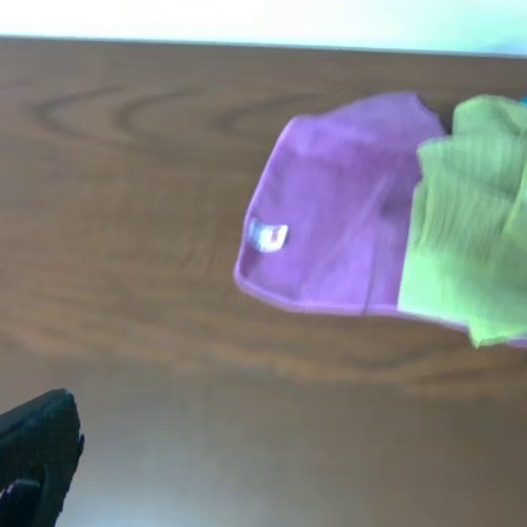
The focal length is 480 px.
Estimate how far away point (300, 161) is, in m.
0.435
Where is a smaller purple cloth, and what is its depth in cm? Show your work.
Pixel: (328, 217)
Edges: (322, 312), (356, 101)
Size in the image = sqrt((356 - 322)**2 + (312 - 101)**2) = 214 px
Real size ~ 19.3 cm
Distance from the camera = focal length * real size / size in the image = 480 * 19.3 / 214 = 43.3 cm
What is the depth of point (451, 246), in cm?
35.5
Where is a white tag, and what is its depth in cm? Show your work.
Pixel: (267, 234)
Edges: (248, 234), (284, 241)
Size in the image = sqrt((284 - 248)**2 + (241 - 234)**2) = 37 px
Real size ~ 3.2 cm
Distance from the camera = focal length * real size / size in the image = 480 * 3.2 / 37 = 41.5 cm
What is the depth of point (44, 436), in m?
0.085
